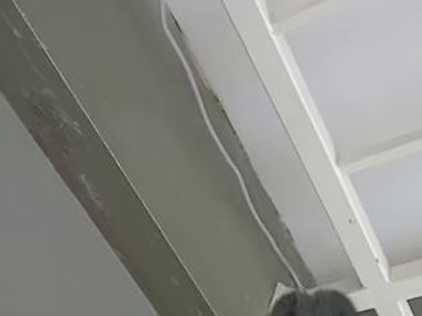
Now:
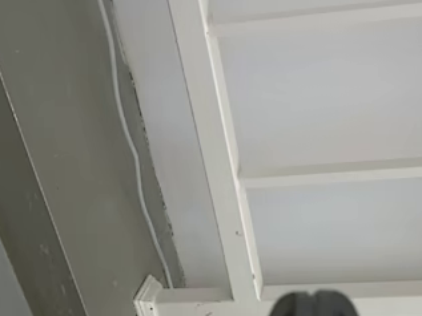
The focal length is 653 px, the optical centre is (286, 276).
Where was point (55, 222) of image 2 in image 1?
[175, 251]
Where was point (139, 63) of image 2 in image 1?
[219, 82]
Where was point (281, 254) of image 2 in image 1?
[401, 231]
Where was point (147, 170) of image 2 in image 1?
[251, 182]
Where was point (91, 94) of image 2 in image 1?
[181, 124]
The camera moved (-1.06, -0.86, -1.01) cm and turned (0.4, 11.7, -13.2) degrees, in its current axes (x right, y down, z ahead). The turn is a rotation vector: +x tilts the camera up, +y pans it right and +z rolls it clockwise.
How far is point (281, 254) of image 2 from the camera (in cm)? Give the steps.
Same point in image 1: (401, 231)
Lens distortion: small
Corrected for the turn = (401, 231) rotated by (-0.4, -11.7, 13.2) degrees = (274, 248)
Parallax in x = 274 - 281 = -7 px, too small to triangulate
Depth ≈ 118.2 cm
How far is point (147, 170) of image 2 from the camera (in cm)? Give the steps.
Same point in image 1: (251, 182)
Lens distortion: small
Corrected for the turn = (251, 182) rotated by (-0.4, -11.7, 13.2) degrees = (138, 163)
Parallax in x = 138 - 147 = -9 px, too small to triangulate
Depth ≈ 101.5 cm
